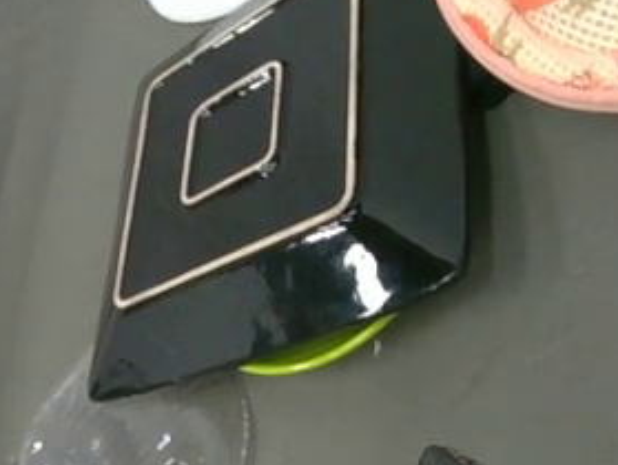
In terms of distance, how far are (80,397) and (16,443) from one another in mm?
70

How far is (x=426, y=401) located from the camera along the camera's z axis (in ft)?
1.084

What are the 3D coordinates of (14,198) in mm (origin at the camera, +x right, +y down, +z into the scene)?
(-211, -25, 609)

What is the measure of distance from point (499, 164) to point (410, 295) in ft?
0.222

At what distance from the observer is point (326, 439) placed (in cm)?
35.4

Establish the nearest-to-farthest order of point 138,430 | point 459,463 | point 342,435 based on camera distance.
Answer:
1. point 459,463
2. point 342,435
3. point 138,430

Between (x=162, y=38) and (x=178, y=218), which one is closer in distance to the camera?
(x=178, y=218)

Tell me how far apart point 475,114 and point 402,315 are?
0.082 m

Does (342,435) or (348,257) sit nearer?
(348,257)

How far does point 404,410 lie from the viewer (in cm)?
33.5

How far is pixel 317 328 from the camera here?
0.332 metres

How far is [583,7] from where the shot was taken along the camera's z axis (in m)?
0.286

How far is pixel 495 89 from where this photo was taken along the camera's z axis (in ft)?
1.140

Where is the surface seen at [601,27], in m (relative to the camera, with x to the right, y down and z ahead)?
(0.086, -0.060, 0.284)

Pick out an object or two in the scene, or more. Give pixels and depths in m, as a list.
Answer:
- lime plate [322,342]: 0.345 m

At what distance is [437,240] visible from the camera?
0.312 metres

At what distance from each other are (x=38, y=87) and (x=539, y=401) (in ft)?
1.525

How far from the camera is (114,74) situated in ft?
1.854
